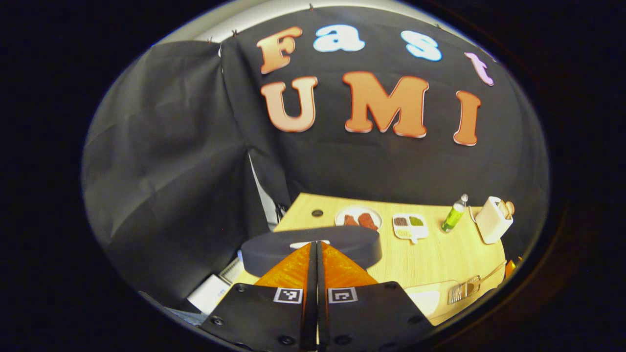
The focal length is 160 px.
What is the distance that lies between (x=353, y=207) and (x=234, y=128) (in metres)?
0.859

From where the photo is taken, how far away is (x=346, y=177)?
2.573 feet

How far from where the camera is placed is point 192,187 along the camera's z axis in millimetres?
576

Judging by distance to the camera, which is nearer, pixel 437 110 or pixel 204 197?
pixel 437 110

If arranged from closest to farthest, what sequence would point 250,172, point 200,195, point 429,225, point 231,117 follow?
point 429,225, point 200,195, point 231,117, point 250,172

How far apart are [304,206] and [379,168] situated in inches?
16.61

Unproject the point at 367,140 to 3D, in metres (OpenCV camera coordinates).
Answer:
(0.237, -0.184, 0.638)

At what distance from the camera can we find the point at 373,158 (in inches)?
26.36

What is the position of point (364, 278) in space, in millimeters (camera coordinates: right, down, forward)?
(32, 74, 76)

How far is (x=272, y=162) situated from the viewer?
1.018m

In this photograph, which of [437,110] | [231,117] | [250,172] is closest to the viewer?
[437,110]

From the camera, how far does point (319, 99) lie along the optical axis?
62.1 centimetres

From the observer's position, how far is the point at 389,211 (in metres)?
0.665

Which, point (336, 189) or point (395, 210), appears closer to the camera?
point (395, 210)

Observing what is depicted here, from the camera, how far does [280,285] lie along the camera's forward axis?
7.1cm

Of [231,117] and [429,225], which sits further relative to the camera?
[231,117]

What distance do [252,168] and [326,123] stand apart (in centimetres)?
64.7

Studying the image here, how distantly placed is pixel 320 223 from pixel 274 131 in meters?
0.615

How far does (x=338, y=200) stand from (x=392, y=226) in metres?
0.327

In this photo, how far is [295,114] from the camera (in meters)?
0.715

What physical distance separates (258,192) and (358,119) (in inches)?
35.69

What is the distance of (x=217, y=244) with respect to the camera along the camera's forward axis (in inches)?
27.71

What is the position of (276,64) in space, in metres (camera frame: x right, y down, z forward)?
(-0.190, -0.654, 0.582)
